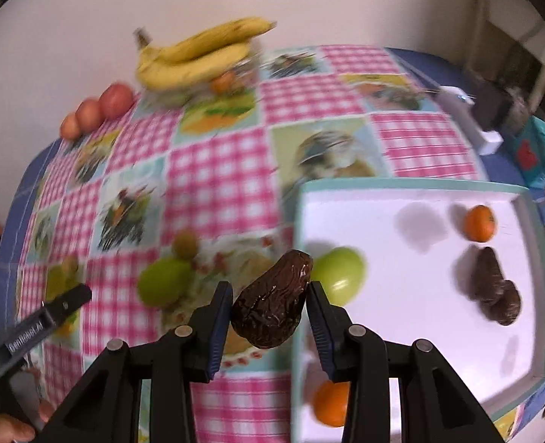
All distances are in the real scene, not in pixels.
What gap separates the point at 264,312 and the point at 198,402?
0.130 metres

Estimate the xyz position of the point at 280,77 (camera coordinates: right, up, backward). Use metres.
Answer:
(0.013, 0.221, -0.305)

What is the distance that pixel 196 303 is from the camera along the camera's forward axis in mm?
181

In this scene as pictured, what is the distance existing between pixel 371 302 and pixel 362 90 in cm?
26.4

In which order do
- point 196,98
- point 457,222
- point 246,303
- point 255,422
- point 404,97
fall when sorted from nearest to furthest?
point 246,303 < point 255,422 < point 457,222 < point 404,97 < point 196,98

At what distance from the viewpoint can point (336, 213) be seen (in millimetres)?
194

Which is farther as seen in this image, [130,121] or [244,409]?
[130,121]

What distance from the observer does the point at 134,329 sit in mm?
175

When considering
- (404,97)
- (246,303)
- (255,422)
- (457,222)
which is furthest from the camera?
(404,97)

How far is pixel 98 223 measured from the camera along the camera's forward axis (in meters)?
0.237

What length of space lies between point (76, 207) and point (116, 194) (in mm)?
98

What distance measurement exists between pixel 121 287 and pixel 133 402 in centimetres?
18.5

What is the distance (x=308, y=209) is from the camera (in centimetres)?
19.9

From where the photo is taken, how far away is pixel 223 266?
19.1 centimetres

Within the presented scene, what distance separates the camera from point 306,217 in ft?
0.644

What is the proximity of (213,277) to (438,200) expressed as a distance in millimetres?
222

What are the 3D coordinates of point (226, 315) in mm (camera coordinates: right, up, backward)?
(-21, -42, -97)

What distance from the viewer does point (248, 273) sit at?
0.186 metres

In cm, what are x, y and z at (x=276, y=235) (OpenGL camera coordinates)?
(0.4, -1.2, -19.6)

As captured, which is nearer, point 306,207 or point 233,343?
point 233,343

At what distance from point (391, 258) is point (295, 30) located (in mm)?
411

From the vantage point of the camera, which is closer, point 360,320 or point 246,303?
point 246,303

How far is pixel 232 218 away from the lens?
0.688ft
